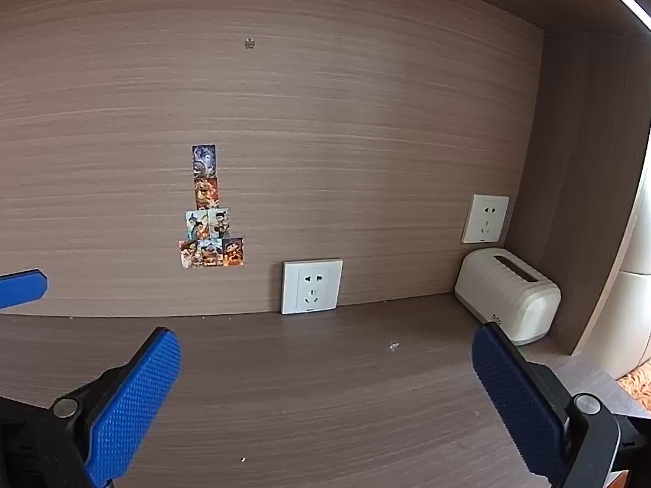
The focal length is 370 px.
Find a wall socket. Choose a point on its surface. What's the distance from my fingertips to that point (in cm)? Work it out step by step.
Where the fingertips would meet: at (328, 332), depth ~ 12.9 cm
Wall socket: at (312, 284), depth ~ 51.0 cm
Ahead = object depth - fingertip depth = 51.0 - 12.9 = 38.1 cm
Right of the fingertips ~ -1.9 cm
Down from the fingertips ~ 3.8 cm
Straight-line distance = sqrt(ahead**2 + right**2 + down**2) = sqrt(38.1**2 + (-1.9)**2 + 3.8**2) = 38.3 cm
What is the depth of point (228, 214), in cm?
44.4
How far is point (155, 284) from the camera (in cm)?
44.9
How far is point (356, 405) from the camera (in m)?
0.370
